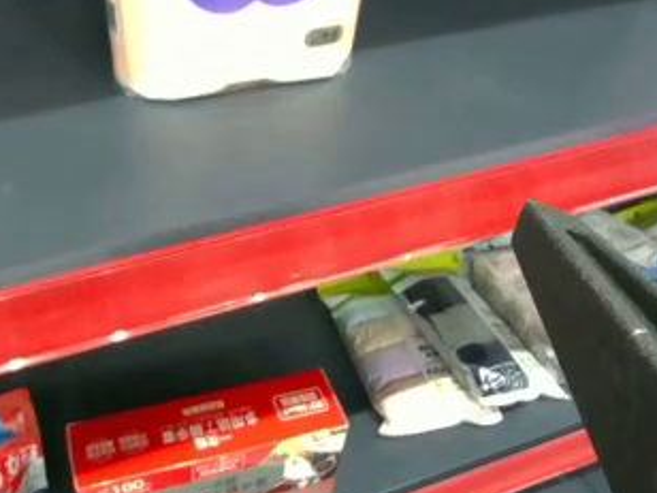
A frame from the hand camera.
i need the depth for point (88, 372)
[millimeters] 744 mm, roughly.
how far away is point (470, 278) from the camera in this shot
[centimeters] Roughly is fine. Maybe 89 cm.
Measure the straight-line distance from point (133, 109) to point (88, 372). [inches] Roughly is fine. I'd say 17 in.
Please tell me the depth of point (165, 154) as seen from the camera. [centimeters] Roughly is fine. It's roughly 38 cm from the lens.
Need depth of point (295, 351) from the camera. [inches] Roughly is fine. Somewhere near 32 in.
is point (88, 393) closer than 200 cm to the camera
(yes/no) yes
